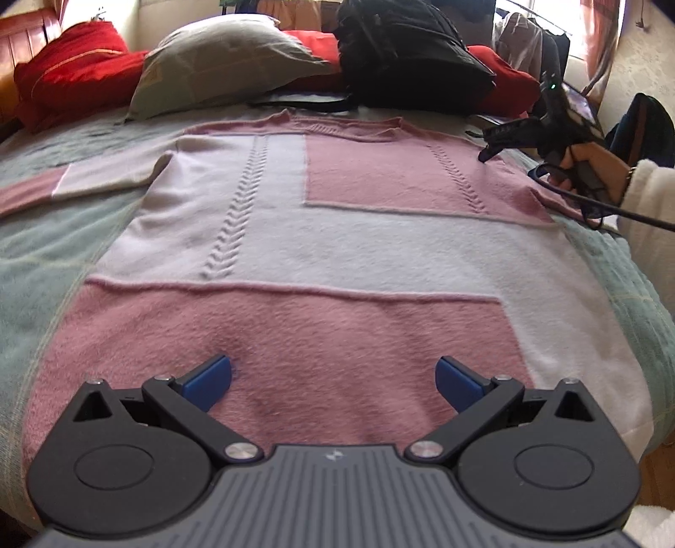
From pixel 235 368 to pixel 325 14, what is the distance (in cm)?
195.4

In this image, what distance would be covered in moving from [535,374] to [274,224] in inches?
8.44

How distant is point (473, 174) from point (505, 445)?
37.6 cm

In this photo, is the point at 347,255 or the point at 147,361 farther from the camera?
the point at 347,255

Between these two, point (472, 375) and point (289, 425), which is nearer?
point (472, 375)

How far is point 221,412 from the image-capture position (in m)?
0.133

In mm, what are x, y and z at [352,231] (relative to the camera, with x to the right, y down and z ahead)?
(14, -41, 242)

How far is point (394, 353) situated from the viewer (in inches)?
6.67

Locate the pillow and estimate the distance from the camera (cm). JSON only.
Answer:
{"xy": [223, 63], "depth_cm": 50.9}

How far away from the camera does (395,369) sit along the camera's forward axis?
0.163 metres

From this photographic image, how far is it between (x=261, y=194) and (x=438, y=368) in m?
0.209

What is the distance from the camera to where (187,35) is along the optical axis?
0.546 m

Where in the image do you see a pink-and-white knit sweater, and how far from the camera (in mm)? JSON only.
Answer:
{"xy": [320, 235], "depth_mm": 234}

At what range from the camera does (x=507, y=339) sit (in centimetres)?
18.1

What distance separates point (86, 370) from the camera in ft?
0.428

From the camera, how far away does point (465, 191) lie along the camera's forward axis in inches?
12.41

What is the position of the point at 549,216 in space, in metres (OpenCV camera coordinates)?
(0.250, -0.080, 0.298)

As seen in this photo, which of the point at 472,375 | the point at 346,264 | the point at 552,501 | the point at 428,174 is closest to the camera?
the point at 552,501

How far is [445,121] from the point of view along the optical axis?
588 millimetres

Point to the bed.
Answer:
[38,261]
